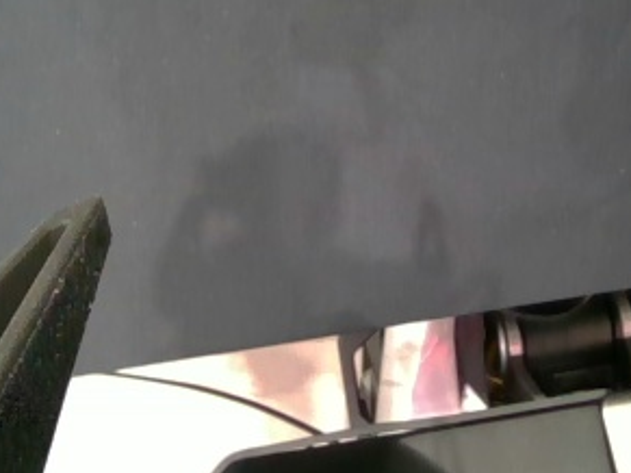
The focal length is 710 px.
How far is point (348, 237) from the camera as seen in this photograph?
1.039 feet

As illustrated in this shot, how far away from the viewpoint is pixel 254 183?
31.0cm

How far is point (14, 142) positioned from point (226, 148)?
9.0cm

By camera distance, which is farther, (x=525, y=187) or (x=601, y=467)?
(x=601, y=467)

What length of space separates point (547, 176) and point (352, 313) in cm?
10.8

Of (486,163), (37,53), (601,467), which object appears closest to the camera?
(37,53)

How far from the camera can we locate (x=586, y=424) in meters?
0.38

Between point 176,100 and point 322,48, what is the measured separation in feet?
0.22

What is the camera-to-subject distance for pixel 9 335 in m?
0.09

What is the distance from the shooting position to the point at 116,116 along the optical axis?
0.30 meters

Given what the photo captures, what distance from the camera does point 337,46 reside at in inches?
11.91

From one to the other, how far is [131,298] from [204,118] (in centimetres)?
8.6

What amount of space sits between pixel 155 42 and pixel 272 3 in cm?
5.2

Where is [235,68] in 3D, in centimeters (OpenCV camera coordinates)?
(-3.4, -7.2, 30.1)

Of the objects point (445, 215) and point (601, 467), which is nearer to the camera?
point (445, 215)

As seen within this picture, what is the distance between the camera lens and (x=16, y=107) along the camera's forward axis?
0.30m

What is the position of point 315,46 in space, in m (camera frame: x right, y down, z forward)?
(0.000, -0.081, 0.302)

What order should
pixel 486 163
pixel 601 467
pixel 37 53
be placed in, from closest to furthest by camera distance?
pixel 37 53
pixel 486 163
pixel 601 467

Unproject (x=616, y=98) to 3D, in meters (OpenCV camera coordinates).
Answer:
(0.135, -0.062, 0.315)

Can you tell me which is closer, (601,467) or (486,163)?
(486,163)

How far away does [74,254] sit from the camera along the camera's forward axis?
0.11m

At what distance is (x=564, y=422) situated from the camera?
0.38 metres
